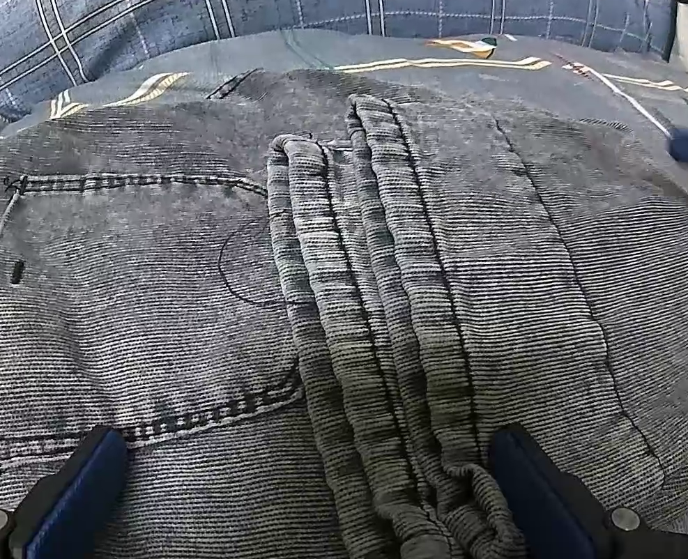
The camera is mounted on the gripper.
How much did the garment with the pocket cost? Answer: The photo can't show what the garment cost, so I can't tell.
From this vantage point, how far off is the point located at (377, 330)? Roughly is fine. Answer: approximately 113mm
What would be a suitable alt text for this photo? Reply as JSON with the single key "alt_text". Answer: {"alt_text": "Close-up of a ribbed garment with stitched folds and a pocket, lying on patterned fabric between two gripper fingertips"}
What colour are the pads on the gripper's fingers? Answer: Dark navy blue
